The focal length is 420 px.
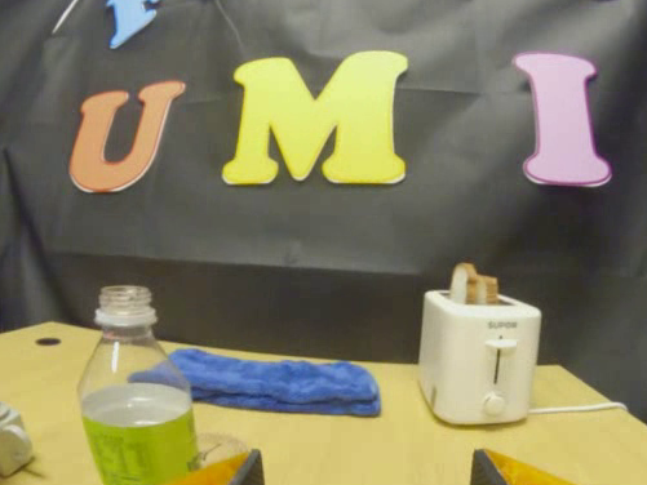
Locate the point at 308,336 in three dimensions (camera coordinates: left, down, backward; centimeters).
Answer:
(3.0, 19.1, -73.1)

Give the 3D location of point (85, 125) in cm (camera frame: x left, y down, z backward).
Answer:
(63.9, -36.2, -93.5)

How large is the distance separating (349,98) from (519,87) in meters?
0.321

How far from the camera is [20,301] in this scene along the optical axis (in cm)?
93.4

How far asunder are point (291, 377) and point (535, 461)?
33.7 cm

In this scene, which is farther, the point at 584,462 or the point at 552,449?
the point at 552,449

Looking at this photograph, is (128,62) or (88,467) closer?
(88,467)

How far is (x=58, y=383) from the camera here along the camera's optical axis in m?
0.492

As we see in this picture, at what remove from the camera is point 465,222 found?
663 mm

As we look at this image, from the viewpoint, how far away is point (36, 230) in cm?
91.8

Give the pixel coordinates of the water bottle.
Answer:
(137,415)

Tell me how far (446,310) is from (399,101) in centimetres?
47.1

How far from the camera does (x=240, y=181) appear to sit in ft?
2.569

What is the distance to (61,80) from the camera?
1.021 metres

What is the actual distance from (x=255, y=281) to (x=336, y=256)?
0.527ft

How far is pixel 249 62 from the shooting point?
2.717 feet

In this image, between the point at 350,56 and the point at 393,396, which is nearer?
the point at 393,396

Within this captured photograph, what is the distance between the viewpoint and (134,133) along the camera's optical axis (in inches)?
34.36
